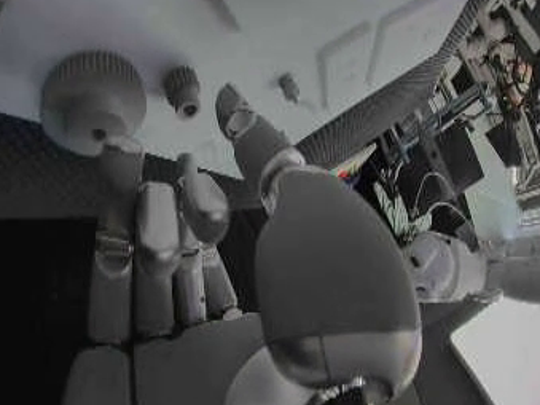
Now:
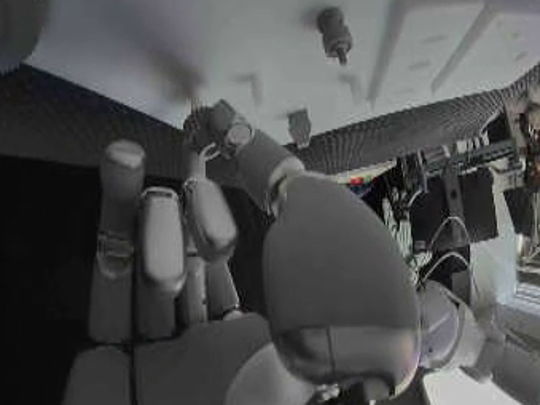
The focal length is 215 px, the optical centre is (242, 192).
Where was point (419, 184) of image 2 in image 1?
[400, 157]
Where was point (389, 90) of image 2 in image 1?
[337, 96]
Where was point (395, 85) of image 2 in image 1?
[340, 92]
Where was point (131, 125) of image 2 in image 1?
[167, 171]
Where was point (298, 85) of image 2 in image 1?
[276, 115]
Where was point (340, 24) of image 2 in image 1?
[293, 79]
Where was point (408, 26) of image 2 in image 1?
[333, 62]
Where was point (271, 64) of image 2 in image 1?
[258, 109]
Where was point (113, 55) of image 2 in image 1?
[169, 126]
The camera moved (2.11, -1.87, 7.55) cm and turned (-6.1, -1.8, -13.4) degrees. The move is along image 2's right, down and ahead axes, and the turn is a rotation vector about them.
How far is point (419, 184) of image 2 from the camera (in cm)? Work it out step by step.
Match in image 1: (400, 157)
Lens distortion: too large to triangulate
Depth ≈ 89.6 cm
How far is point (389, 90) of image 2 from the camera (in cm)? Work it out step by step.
Match in image 1: (337, 96)
Lens distortion: too large to triangulate
Depth ≈ 14.6 cm
